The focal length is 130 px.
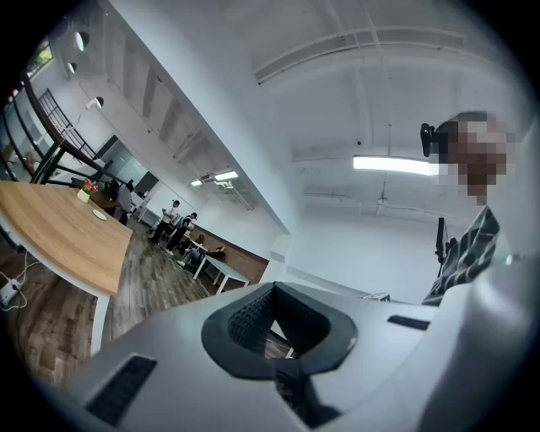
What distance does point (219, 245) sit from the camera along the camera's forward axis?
173.70 inches

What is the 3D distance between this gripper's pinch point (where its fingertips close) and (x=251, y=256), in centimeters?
361.4

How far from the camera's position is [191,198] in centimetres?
614.2

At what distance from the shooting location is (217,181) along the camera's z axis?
3917 mm

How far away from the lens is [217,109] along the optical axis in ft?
3.945

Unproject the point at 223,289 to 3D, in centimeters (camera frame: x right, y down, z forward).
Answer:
(-141.2, 208.8, 330.4)

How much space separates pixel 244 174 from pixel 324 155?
60.71 inches

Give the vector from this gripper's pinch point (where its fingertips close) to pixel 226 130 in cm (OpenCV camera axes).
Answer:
(-57.2, -115.6, 125.2)

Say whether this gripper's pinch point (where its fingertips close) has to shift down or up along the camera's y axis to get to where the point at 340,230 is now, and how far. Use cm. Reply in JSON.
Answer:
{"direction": "down", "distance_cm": 21.8}

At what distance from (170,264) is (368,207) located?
5074 millimetres

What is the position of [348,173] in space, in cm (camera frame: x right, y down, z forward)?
(151.4, -88.4, 220.6)

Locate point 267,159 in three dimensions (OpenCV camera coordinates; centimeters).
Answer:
(-6.4, -98.7, 203.6)

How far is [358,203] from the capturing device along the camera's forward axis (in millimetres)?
2300

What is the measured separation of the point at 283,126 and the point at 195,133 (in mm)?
2883

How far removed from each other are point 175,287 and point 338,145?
13.359 ft

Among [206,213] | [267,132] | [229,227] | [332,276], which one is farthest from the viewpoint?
[206,213]

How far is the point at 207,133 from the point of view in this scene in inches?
51.12

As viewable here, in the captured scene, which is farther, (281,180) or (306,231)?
(306,231)

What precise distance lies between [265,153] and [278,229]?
2.097 meters

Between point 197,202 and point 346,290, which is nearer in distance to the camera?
point 346,290

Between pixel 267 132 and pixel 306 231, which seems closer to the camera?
pixel 267 132

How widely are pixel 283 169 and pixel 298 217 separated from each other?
4.062 feet

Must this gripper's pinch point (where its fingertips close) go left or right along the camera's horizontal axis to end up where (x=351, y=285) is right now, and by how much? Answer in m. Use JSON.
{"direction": "right", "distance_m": 1.424}

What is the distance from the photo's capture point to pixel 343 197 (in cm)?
251.5

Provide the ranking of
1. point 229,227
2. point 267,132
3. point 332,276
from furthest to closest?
point 229,227
point 332,276
point 267,132

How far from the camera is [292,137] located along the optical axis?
222.9cm

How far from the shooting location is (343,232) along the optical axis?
2.510 metres
